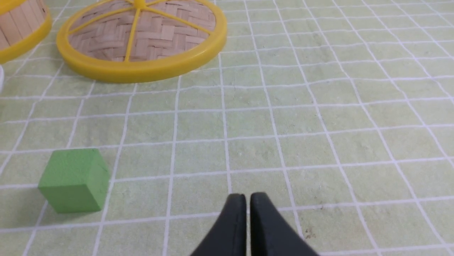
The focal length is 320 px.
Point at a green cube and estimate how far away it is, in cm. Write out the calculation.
Pixel: (73, 186)
Edges: (73, 149), (75, 212)
Apparent size = sqrt((75 - 73)^2 + (212 - 149)^2) = 63 px
True size: about 4.8 cm
Depth = focal length * true size / apparent size = 320 * 4.8 / 63 = 24.4 cm
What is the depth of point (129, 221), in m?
0.243
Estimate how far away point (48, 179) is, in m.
0.228
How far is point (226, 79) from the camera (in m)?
0.373
